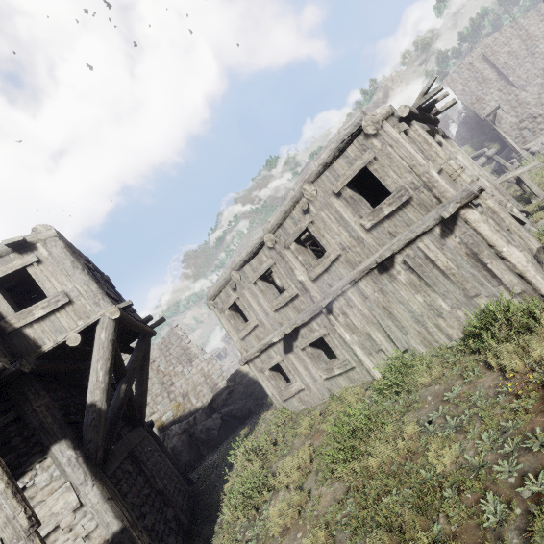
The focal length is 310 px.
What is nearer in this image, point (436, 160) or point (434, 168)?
point (434, 168)

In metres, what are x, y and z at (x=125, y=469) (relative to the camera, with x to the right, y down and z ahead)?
(-3.68, 4.98, 8.19)

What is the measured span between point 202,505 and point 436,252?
10275mm

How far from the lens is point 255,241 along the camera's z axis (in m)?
10.1

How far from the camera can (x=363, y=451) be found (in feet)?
19.8

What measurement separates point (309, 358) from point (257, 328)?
2.24m

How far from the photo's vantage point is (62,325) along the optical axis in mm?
7572

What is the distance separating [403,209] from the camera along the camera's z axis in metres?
7.02

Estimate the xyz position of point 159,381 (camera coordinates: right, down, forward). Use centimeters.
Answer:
(-786, 762, 2238)

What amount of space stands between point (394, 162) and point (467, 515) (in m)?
6.19

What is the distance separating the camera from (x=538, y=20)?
3408 cm

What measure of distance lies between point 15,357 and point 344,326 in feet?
26.4

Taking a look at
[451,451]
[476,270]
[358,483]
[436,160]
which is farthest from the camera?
[436,160]

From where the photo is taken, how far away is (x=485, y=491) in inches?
146

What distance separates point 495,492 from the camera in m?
3.65

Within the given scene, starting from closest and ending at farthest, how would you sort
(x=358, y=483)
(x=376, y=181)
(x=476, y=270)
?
(x=358, y=483) < (x=476, y=270) < (x=376, y=181)

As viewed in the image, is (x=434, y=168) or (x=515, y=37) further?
(x=515, y=37)

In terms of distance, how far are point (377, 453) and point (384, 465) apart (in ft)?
1.22

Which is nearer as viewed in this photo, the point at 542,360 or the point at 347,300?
the point at 542,360

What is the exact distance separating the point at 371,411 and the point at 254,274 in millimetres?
5659

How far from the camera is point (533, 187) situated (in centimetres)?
1220

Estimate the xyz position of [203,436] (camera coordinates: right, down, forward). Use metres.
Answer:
(-3.47, 8.42, 16.36)

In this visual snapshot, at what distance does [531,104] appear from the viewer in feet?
98.9
